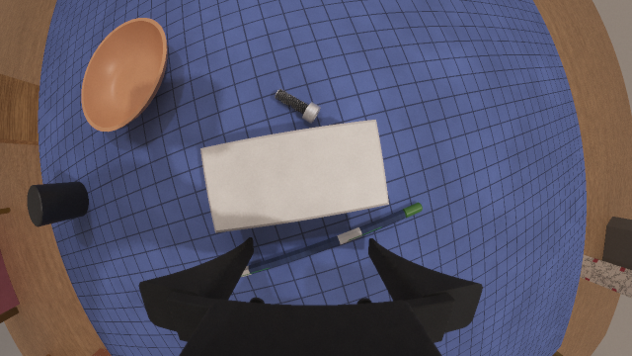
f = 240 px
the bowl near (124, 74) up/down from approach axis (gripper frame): up: 13.3 centimetres
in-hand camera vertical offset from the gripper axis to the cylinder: up: 3.1 centimetres
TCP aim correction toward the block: left: 0.8 centimetres, up: 5.0 centimetres
